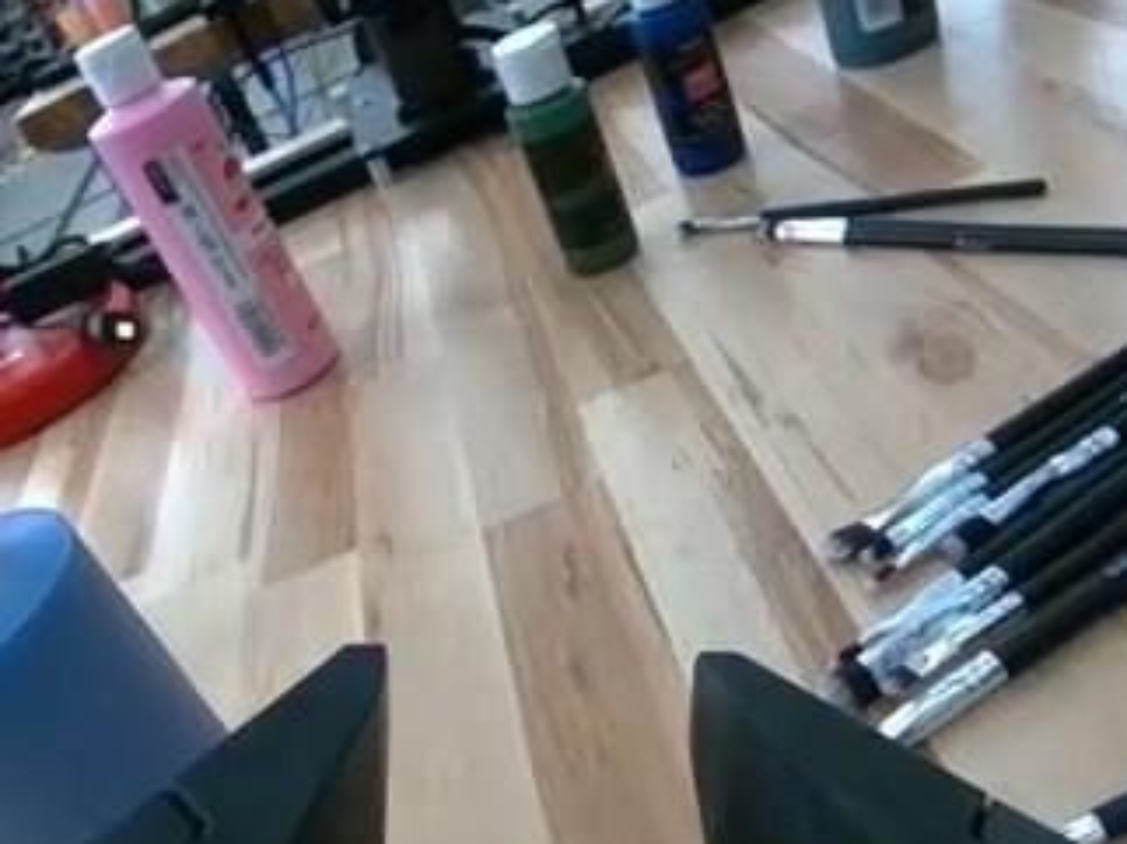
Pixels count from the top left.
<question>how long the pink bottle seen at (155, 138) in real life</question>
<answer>I'd say 16.1 cm.</answer>
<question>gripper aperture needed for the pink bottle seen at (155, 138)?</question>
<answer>Maybe 4.7 cm.</answer>
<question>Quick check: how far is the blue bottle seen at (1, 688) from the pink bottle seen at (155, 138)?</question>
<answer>Around 33.7 cm, point to point.</answer>
